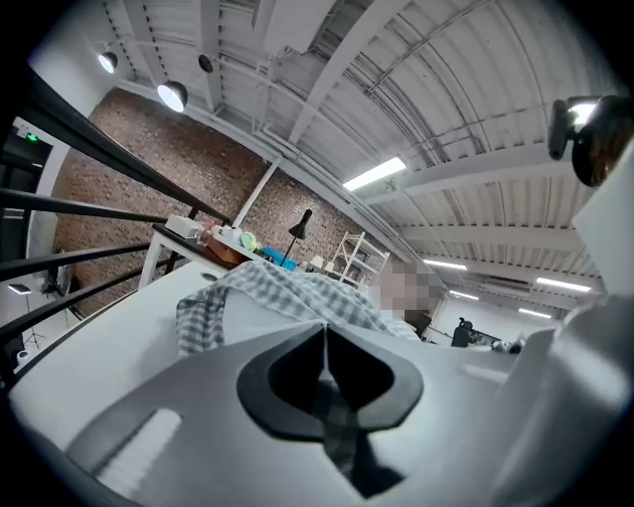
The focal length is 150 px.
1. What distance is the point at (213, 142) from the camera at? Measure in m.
2.24
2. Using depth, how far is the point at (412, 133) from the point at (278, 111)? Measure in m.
2.17
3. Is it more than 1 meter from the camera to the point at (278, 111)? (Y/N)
Y
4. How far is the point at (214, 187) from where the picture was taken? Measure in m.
2.40
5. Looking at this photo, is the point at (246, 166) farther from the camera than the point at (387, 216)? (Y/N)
N
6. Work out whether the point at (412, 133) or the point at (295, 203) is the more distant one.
point at (295, 203)
